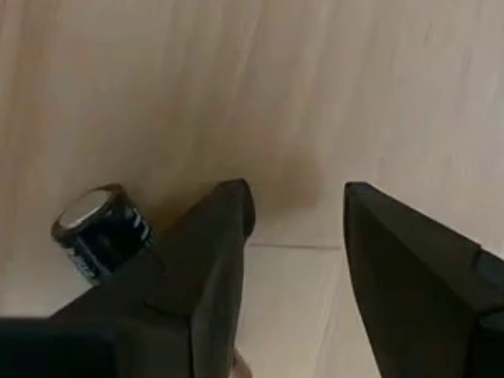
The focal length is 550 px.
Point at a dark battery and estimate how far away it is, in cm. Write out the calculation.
Position in the image: (98, 231)
Opposite edges: (68, 255), (133, 204)
Span in pixels = √((133 - 68)² + (255 - 204)²) = 83 px
Actual span ≈ 1.4 cm
Distance from the camera = focal length × actual span / span in pixels = 550 × 1.4 / 83 = 9.3 cm
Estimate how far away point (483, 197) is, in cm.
13.1
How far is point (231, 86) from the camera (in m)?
0.103
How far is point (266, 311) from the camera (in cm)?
11.8
